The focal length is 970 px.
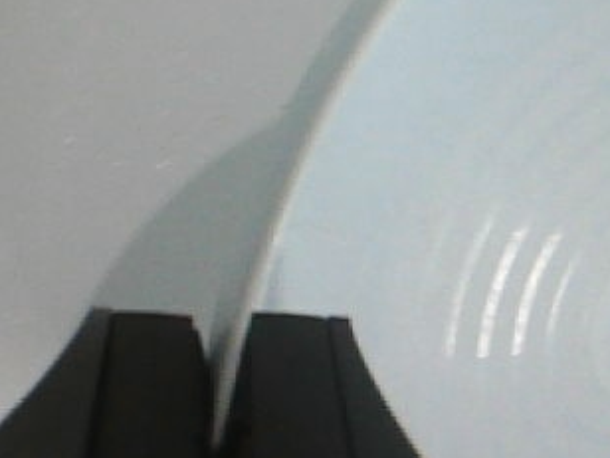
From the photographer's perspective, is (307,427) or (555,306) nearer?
(307,427)

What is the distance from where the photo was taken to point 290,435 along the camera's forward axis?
93 mm

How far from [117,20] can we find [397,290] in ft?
0.318

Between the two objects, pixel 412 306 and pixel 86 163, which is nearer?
pixel 412 306

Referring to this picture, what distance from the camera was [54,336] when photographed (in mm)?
215

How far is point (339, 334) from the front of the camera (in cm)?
11.3

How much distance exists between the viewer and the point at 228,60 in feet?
0.717

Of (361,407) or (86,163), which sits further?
(86,163)

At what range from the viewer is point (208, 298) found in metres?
0.230

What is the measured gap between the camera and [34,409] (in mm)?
92

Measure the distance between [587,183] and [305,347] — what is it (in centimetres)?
6.6

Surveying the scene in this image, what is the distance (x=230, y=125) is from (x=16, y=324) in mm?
65

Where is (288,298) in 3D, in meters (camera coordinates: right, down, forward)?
(-0.002, 0.010, 0.137)

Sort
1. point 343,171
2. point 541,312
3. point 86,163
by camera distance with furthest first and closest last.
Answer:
point 86,163
point 541,312
point 343,171

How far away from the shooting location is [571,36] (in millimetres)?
146

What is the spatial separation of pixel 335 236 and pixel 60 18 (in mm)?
95

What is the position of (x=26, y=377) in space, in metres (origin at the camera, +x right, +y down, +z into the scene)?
(-0.062, 0.033, 0.214)

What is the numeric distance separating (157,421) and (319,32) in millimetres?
149

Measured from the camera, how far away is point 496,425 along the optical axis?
0.520 ft

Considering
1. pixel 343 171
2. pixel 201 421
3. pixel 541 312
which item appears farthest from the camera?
pixel 541 312

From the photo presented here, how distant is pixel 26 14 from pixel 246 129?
5.7 cm

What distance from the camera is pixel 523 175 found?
0.491 feet

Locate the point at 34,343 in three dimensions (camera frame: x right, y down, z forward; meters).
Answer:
(-0.060, 0.025, 0.213)
